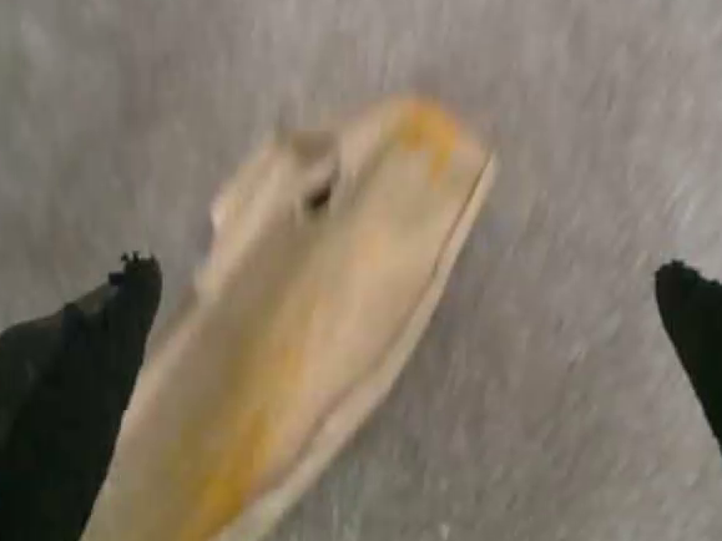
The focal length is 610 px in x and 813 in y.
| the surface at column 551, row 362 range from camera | 23.9 centimeters. |
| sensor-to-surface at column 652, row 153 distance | 25.7 centimeters. |
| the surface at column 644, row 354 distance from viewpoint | 24.2 centimeters. |
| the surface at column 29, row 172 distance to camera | 23.7 centimeters. |
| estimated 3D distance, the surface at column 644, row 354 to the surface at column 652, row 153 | 6.5 centimeters. |
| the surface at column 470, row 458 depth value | 23.1 centimeters. |
